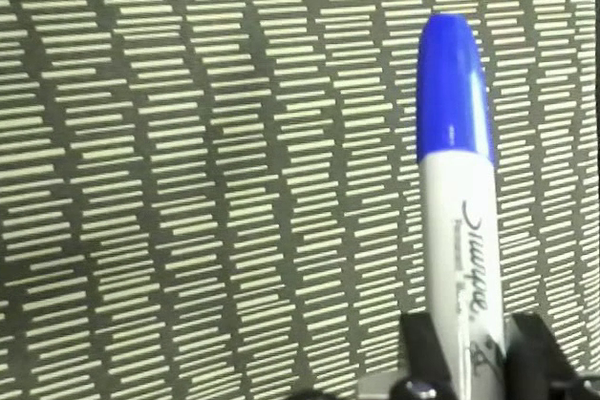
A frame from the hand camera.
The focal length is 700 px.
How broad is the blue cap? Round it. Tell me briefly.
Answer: The blue cap: about 2 cm.
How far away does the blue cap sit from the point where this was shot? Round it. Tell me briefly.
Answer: I'd estimate 19 cm.
